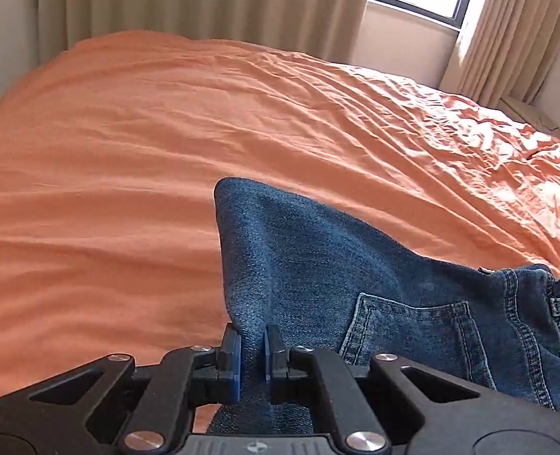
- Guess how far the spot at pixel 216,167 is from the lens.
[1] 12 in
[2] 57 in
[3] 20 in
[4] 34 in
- 3
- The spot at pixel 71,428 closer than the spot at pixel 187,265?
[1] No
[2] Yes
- 2
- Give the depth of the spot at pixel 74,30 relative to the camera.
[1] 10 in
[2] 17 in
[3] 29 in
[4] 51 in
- 4
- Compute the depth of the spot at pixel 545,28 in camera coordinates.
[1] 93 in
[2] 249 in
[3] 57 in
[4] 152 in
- 3
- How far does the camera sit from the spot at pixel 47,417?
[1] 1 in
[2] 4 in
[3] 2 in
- 3
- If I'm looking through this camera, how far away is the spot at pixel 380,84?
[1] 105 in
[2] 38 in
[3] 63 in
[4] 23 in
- 2
